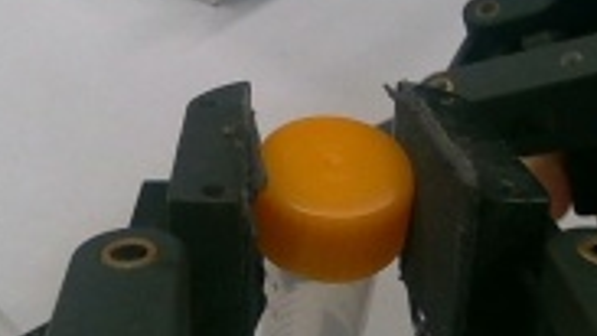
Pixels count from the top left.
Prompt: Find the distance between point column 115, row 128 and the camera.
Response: Approximately 301 mm

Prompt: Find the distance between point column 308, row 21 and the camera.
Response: Approximately 372 mm

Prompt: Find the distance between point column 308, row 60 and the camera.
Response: Approximately 349 mm

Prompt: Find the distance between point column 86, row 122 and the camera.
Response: Approximately 301 mm

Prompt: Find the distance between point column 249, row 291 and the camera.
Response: Approximately 84 mm

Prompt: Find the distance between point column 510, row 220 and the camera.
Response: Approximately 81 mm

